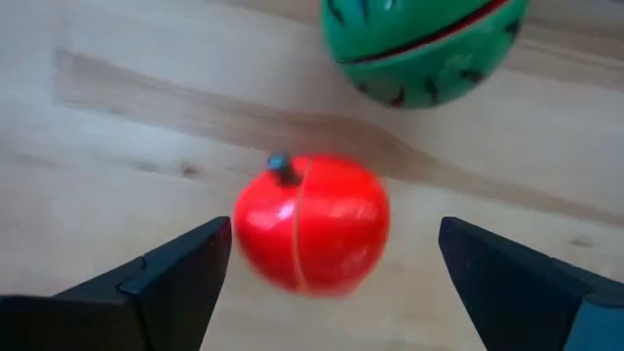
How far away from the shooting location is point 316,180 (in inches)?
4.34

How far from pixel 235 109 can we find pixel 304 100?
3.2 cm

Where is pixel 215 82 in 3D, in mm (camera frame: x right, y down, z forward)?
(-44, -43, 140)

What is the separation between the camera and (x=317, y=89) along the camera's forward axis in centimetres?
14.1

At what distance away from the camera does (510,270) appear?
0.248 ft

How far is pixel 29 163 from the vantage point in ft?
0.490

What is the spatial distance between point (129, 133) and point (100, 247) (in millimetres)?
64

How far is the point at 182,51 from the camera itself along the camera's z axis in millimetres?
137

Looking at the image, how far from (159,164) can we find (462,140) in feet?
0.472

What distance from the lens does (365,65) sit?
0.091 metres

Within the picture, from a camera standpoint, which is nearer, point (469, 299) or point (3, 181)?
point (469, 299)

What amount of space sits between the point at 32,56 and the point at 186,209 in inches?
3.68

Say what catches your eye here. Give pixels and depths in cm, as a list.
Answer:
- red tomato (311, 223): 10.6 cm

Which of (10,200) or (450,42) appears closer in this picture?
(450,42)

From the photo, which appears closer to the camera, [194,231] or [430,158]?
[194,231]

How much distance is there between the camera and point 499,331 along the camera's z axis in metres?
0.080

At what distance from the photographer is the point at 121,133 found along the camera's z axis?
145 millimetres

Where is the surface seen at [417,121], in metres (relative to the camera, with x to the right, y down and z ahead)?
(0.048, -0.026, 0.146)
